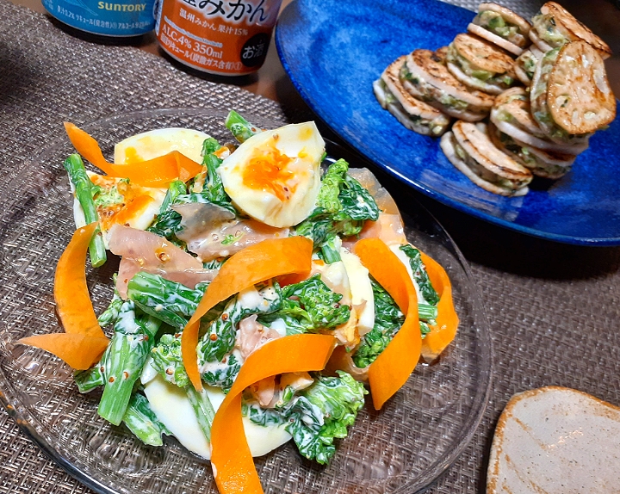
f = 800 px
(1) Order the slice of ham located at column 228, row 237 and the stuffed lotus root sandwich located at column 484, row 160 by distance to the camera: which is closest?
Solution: the slice of ham
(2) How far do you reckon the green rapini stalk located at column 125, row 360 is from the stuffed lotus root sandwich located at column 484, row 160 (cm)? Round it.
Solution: 22 centimeters
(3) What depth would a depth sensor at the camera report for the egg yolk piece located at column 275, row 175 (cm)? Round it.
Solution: 32 centimeters
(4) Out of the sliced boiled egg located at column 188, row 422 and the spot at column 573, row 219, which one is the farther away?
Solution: the spot at column 573, row 219
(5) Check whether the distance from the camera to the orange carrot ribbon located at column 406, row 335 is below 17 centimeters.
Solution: no
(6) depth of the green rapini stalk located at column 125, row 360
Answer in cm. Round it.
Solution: 29 centimeters
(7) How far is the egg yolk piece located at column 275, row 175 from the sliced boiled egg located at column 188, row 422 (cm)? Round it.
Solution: 10 centimeters
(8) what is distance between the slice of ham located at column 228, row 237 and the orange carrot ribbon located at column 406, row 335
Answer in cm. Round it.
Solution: 8 centimeters
